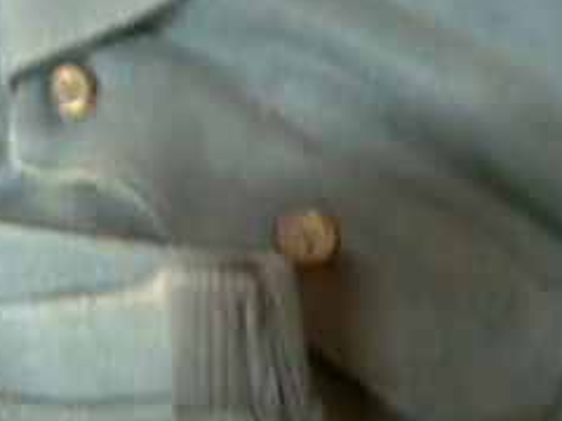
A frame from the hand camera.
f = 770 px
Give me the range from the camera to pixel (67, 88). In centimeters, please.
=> 16.2
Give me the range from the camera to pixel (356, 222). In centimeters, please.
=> 14.7
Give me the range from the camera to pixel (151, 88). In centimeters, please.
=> 16.2
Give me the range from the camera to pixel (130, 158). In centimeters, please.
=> 16.0
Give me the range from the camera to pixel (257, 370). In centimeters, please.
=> 13.2
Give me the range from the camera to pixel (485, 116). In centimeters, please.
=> 14.7
